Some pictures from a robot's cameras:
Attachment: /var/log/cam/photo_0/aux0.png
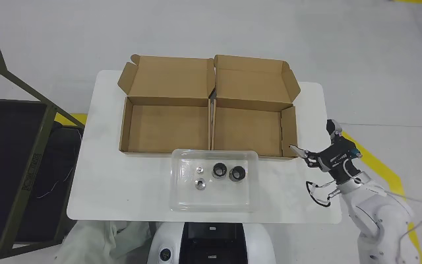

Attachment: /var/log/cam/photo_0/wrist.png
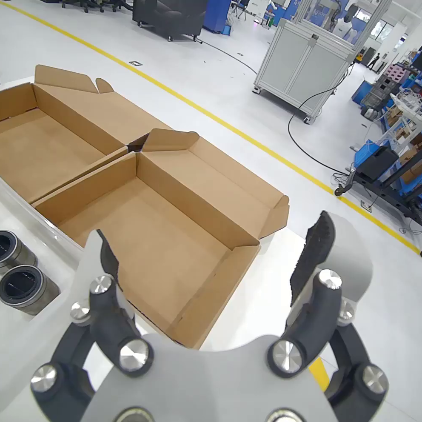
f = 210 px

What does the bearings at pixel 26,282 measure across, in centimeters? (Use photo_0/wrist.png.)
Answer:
6.5 centimetres
